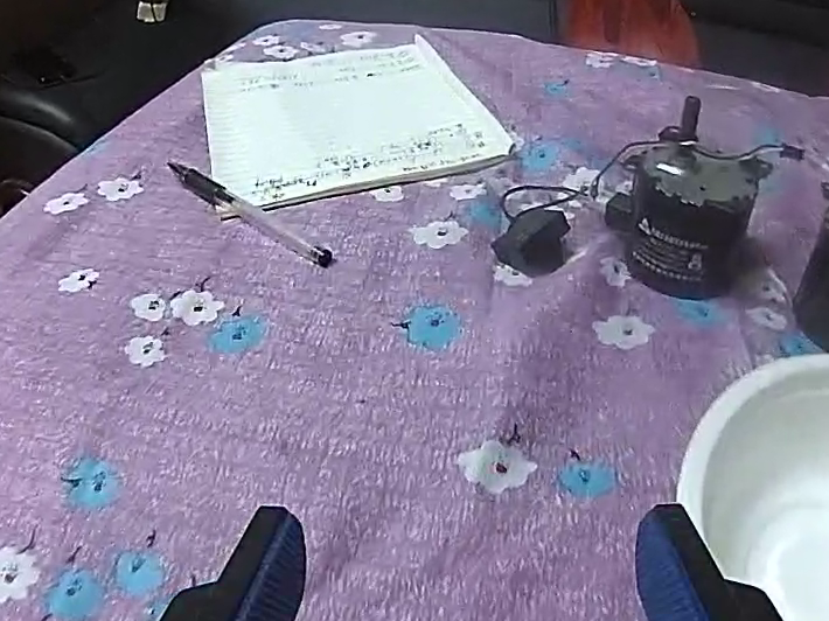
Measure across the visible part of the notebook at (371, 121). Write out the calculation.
Real size ≈ 17.5 cm
Edges: (206, 140), (487, 108)
Size in pixels = √((487 − 206)² + (140 − 108)²) = 283 px
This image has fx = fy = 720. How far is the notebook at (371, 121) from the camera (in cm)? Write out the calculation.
Depth = focal length × real size / size in pixels = 720 × 17.5 / 283 = 44.5 cm
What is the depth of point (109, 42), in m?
1.149
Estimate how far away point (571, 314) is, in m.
0.314
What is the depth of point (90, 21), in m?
1.195
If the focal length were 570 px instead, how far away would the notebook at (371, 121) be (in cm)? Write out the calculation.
Depth = focal length × real size / size in pixels = 570 × 17.5 / 283 = 35.2 cm
